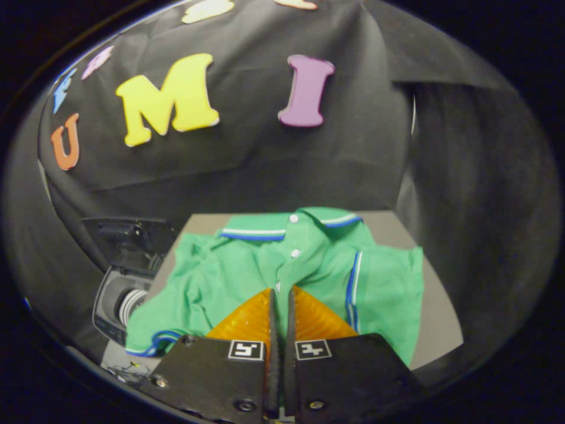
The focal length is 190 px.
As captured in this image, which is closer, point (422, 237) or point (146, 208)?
point (422, 237)

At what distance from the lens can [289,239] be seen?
20.9cm

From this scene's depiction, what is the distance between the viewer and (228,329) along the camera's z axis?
83 mm

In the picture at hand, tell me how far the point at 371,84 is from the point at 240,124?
1.421 ft

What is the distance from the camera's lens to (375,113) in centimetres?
45.2

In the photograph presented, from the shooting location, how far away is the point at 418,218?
508 mm

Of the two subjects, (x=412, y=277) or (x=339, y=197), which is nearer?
(x=412, y=277)

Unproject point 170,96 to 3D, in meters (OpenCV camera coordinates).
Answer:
(-0.340, -0.404, 0.390)

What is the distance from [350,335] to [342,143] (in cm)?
57.1

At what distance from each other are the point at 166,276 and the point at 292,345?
0.20 meters

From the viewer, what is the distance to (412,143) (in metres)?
0.47

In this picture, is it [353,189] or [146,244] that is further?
[353,189]

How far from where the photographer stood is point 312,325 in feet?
0.29

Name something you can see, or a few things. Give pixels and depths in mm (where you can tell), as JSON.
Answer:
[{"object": "small washing machine", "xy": [117, 306]}, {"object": "green polo shirt", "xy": [255, 265], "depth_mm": 187}, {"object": "grey table", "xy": [438, 318]}]

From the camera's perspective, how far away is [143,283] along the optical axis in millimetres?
399

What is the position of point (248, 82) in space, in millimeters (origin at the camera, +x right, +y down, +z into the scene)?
(-98, -427, 410)

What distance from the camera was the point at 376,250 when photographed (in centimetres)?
18.9

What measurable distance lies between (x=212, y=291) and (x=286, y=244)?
0.322 feet
